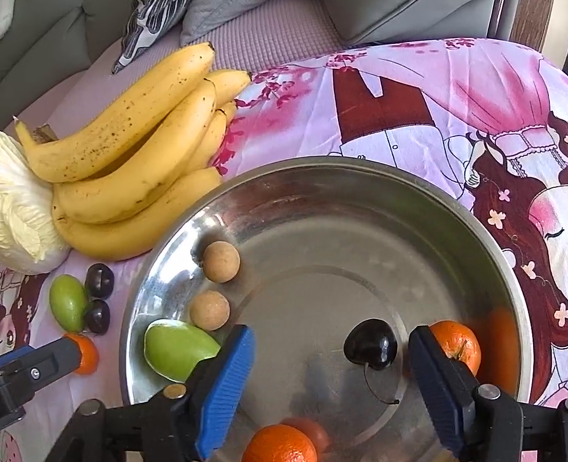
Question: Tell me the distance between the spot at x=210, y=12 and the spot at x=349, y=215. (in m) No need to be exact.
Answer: ~0.41 m

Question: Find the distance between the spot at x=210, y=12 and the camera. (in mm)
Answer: ~387 mm

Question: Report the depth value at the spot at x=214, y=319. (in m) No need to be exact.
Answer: ~0.18 m

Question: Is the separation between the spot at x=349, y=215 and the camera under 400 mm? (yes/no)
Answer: Yes

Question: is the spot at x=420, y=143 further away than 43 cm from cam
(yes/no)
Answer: No

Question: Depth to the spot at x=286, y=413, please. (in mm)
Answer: ~158 mm

